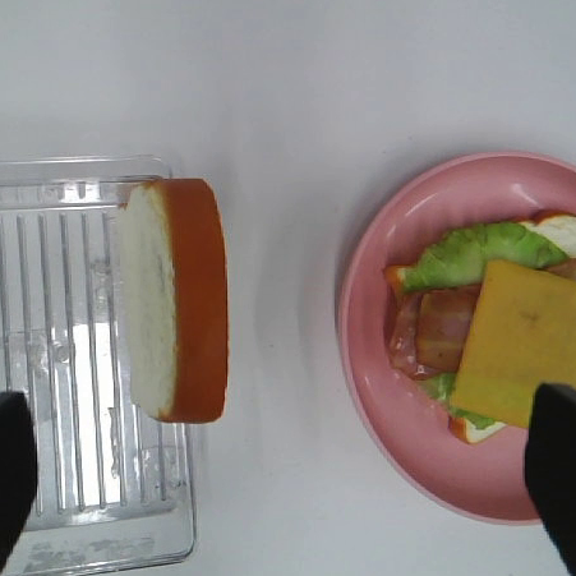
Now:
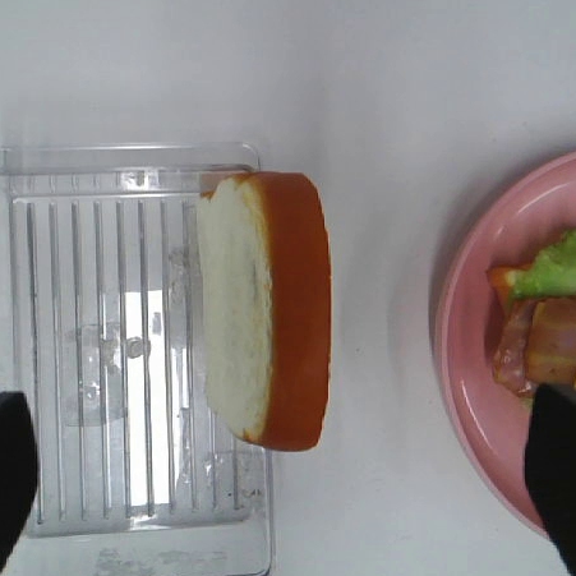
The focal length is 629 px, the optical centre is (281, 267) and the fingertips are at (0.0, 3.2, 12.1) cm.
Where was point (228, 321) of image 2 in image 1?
[143, 315]
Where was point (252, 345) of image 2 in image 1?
[161, 331]
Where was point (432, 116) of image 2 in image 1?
[329, 131]
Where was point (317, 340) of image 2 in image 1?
[216, 320]
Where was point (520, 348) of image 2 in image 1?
[411, 335]
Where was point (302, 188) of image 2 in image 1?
[199, 190]
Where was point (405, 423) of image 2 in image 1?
[317, 412]
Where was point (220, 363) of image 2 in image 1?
[139, 356]
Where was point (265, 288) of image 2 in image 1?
[169, 277]
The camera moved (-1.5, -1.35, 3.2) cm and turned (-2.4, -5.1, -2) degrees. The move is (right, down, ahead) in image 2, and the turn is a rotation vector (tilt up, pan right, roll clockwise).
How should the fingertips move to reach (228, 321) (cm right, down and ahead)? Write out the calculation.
Match in image 1: (143, 315)
Lens distortion: small
Without the rotation = (143, 315) rotated by (2.4, 5.1, 2) degrees = (200, 284)
Shift in y = 284 − 321 = -37 px
Pixels from centre = 284 − 267 = 17 px
Depth = (focal length × move down − pixels from centre × move ahead) / shift = (629 × (-1.35) − 17 × 3.2) / (-37) = (-849.15 − 54.4) / (-37) = -903.55 / (-37) = 24.4 cm
Right of the camera = (x − centre x) × depth / focal length = (228 − 281) × 24.4 / 629 = -2.1 cm
Down from the camera = (y − centre y) × depth / focal length = (321 − 267) × 24.4 / 629 = 2.1 cm
Offset = (right, down, depth) − fingertips = (-2.1, 2.1, 24.4) − (0.0, 3.2, 12.1) = (-2.1, -1.1, 12.3) cm
Is that point where the fingertips would close? no
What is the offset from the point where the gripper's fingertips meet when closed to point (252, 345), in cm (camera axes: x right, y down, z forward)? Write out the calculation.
Match in image 1: (161, 331)
Lens distortion: small
Without the rotation = (161, 331) rotated by (2.4, 5.1, 2) degrees = (217, 301)
Shift in y = 301 − 345 = -44 px
Pixels from centre = 301 − 267 = 34 px
Depth = (focal length × move down − pixels from centre × move ahead) / shift = (629 × (-1.35) − 34 × 3.2) / (-44) = (-849.15 − 108.8) / (-44) = -957.95 / (-44) = 21.8 cm
Right of the camera = (x − centre x) × depth / focal length = (252 − 281) × 21.8 / 629 = -1.0 cm
Down from the camera = (y − centre y) × depth / focal length = (345 − 267) × 21.8 / 629 = 2.7 cm
Offset = (right, down, depth) − fingertips = (-1.0, 2.7, 21.8) − (0.0, 3.2, 12.1) = (-1.0, -0.5, 9.7) cm
Is that point where the fingertips would close? no
